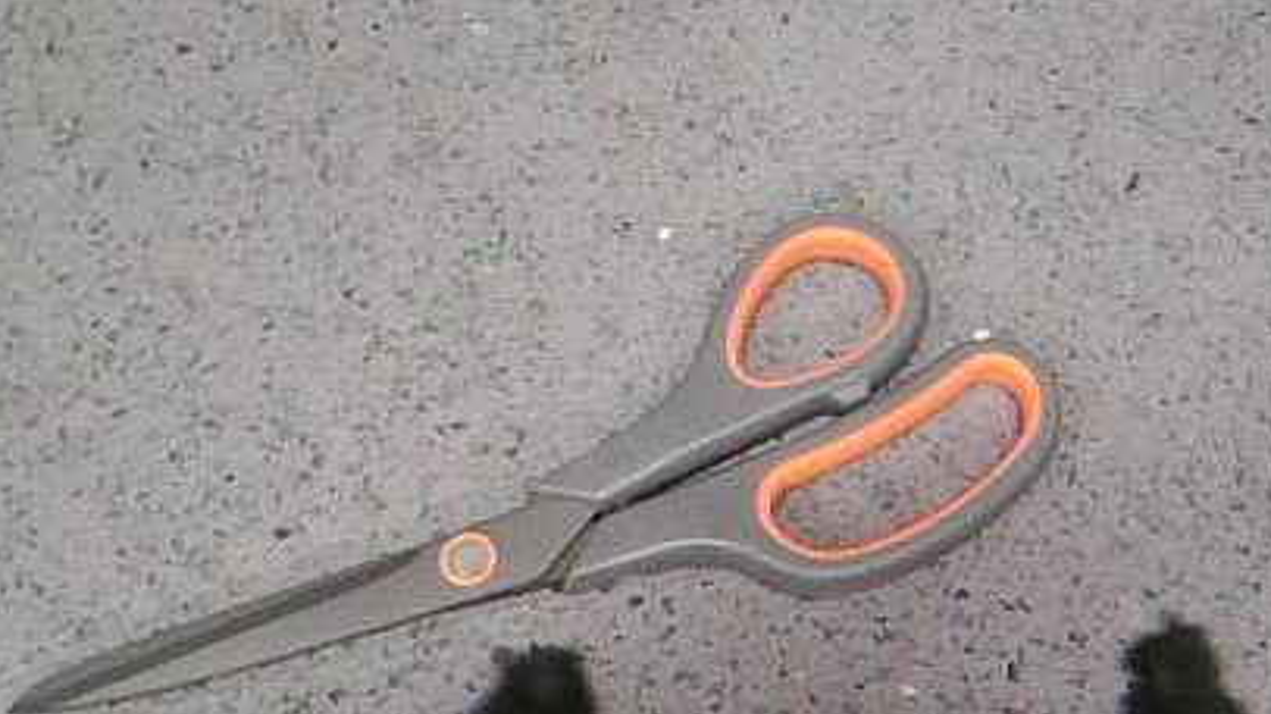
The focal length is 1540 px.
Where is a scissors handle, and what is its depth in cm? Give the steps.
Location: (715, 521)
Edge pixels: (785, 442), (857, 591)
Size in pixels = sqrt((857 - 785)**2 + (591 - 442)**2) = 165 px
Real size ~ 3.3 cm
Distance from the camera = focal length * real size / size in pixels = 1540 * 3.3 / 165 = 30.8 cm
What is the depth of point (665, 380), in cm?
32.3
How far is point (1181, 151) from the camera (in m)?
0.360
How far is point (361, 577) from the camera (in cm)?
29.1
